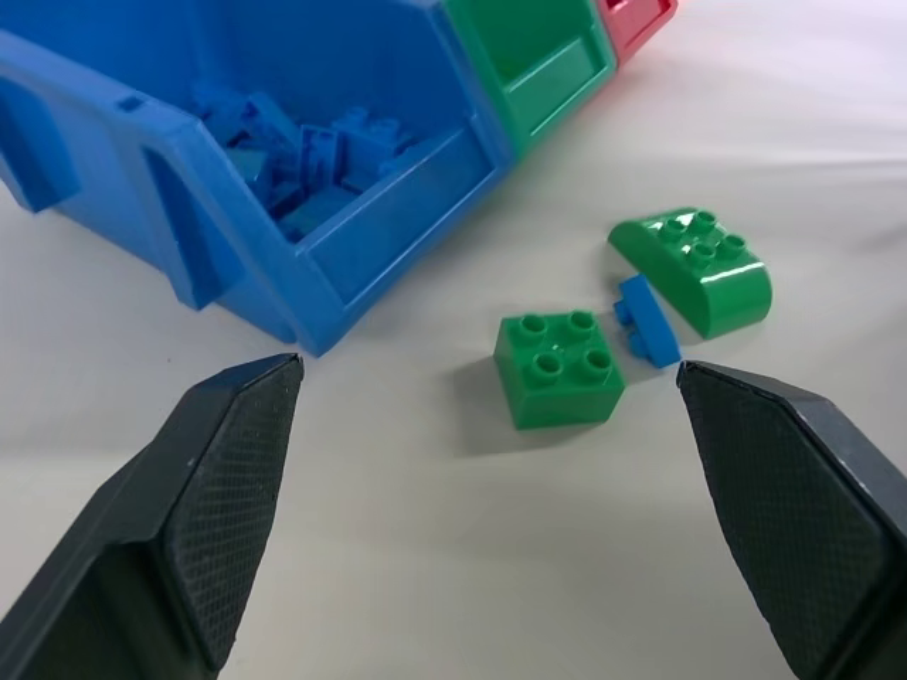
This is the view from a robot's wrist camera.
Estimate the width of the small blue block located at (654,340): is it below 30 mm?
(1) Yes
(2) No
(1)
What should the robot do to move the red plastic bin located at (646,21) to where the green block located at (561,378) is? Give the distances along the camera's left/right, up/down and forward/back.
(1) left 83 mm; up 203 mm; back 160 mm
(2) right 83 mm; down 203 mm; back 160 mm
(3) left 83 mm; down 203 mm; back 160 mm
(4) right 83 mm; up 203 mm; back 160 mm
(3)
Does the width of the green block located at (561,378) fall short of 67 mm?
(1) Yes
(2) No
(1)
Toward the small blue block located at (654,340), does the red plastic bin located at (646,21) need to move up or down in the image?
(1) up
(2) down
(2)
